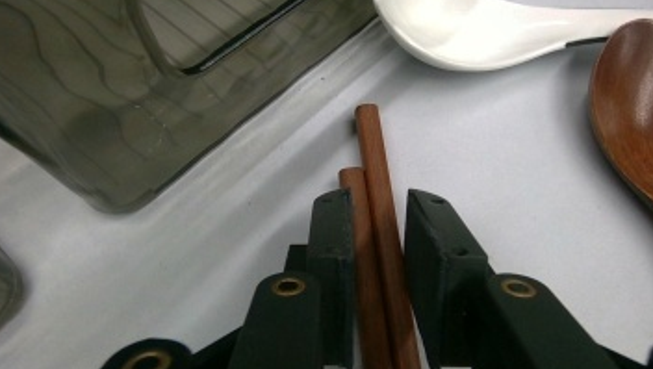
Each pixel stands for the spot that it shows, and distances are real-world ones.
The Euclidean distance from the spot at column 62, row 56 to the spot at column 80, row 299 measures 67 millimetres.
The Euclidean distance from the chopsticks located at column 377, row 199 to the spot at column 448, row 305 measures 35 millimetres.
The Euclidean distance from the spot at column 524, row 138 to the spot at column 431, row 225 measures 71 millimetres.
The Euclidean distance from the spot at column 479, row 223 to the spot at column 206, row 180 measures 83 millimetres.
